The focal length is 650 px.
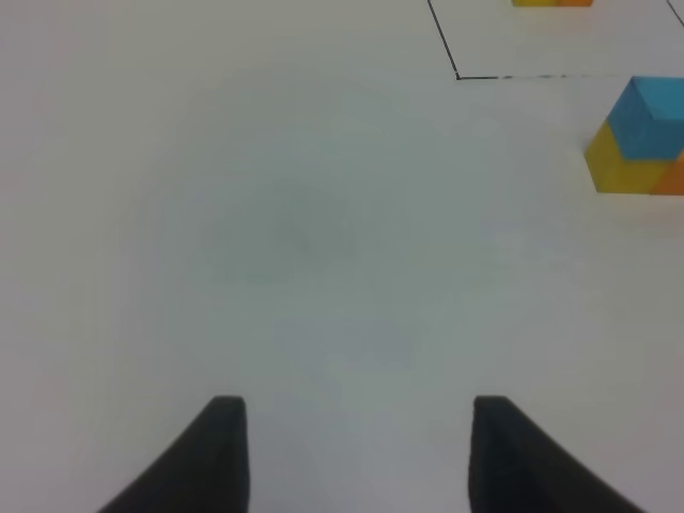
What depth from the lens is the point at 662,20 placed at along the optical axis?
0.620 metres

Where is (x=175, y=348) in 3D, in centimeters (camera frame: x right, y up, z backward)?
(-9.8, -5.0, -37.2)

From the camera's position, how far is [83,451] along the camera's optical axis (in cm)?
33.2

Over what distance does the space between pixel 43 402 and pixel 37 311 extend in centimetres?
5.8

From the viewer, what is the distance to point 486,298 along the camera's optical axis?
16.32 inches

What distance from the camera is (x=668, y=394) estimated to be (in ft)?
1.266

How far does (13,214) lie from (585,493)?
41.6 centimetres

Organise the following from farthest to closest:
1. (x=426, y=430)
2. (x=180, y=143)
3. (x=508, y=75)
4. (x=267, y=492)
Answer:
(x=508, y=75) > (x=180, y=143) > (x=426, y=430) > (x=267, y=492)

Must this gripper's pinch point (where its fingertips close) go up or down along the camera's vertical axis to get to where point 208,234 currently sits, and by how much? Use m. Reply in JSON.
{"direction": "up", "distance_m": 0.047}

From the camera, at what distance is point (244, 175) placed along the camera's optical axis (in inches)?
17.96

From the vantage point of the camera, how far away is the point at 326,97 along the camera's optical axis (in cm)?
51.2

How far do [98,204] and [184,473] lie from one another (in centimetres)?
37.2

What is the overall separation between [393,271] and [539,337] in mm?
98

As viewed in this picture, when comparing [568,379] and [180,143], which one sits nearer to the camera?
[568,379]

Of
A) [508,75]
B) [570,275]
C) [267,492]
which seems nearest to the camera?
[267,492]

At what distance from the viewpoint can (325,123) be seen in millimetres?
495

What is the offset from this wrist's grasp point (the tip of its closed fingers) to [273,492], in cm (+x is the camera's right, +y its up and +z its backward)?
(-4.1, -8.6, -20.5)

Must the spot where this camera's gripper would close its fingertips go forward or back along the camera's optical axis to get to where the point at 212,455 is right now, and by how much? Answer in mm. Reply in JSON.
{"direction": "back", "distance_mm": 28}

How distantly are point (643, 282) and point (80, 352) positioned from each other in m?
0.355

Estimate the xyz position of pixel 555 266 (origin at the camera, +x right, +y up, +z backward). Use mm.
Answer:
(139, -4, -436)

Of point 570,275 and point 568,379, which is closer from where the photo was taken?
point 568,379

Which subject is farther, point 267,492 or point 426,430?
point 426,430

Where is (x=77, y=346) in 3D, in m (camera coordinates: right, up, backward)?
(-0.152, -0.048, -0.367)

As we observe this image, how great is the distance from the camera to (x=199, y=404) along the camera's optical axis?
1.159 feet

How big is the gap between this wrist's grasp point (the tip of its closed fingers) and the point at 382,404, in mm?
245

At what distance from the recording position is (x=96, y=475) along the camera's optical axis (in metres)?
0.326

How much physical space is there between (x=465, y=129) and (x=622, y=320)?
0.611ft
